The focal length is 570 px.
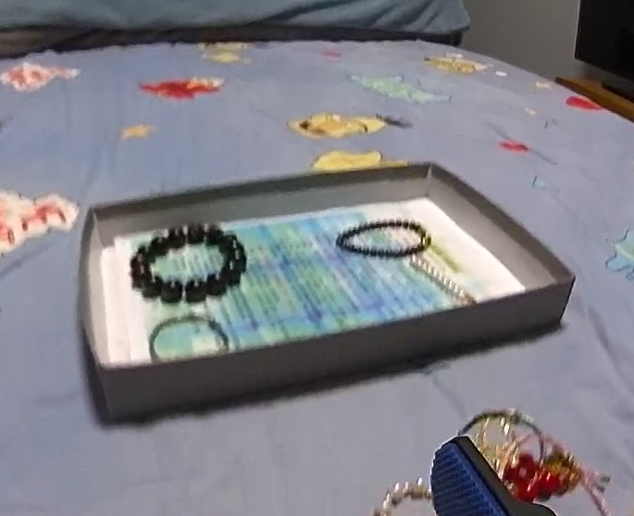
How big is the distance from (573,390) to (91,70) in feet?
3.055

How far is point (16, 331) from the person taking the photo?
31.6 centimetres

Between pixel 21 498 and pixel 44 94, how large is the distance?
2.443ft

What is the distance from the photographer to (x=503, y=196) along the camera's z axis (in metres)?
0.543

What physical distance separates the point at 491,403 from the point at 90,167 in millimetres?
449

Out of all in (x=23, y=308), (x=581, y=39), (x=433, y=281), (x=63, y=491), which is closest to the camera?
(x=63, y=491)

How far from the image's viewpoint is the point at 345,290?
0.385 m

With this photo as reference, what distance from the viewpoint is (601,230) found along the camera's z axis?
0.494 metres

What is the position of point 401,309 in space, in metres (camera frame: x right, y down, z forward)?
(0.055, 0.033, 0.368)

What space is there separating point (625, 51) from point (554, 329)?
1591mm

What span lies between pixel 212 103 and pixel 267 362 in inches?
22.39

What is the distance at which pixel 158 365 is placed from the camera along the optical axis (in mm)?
259

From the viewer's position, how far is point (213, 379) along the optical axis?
0.901ft

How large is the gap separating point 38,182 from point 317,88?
486 millimetres

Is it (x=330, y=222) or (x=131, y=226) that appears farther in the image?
(x=330, y=222)

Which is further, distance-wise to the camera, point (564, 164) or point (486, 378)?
point (564, 164)

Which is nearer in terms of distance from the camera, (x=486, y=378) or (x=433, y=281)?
(x=486, y=378)

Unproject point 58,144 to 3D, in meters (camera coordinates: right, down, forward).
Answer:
(-0.292, -0.135, 0.600)

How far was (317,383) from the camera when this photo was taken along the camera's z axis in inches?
11.82

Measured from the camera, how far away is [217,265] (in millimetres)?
402

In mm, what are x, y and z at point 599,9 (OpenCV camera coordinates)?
(952, -802, 1577)

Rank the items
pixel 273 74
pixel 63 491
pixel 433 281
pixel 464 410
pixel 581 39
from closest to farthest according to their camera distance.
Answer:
1. pixel 63 491
2. pixel 464 410
3. pixel 433 281
4. pixel 273 74
5. pixel 581 39

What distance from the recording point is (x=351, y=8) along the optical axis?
1.264m
